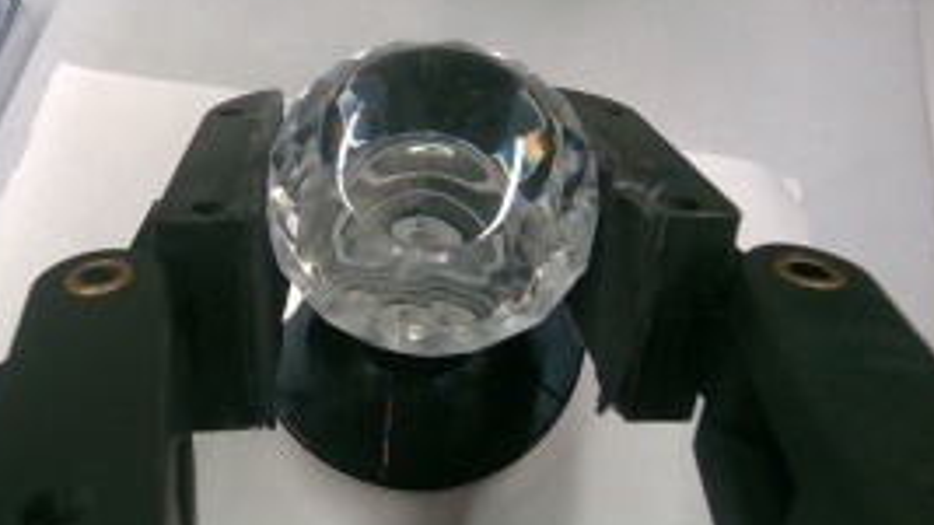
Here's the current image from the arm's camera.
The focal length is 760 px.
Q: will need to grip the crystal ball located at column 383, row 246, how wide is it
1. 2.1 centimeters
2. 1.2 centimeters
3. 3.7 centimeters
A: 3
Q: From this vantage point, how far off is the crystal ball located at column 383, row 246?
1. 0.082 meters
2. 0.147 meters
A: 1
